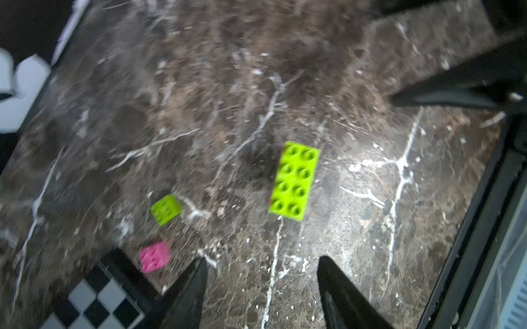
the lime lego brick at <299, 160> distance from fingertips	0.10 m
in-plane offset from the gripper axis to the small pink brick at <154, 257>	0.16 m left and 0.16 m down
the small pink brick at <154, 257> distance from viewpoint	0.28 m
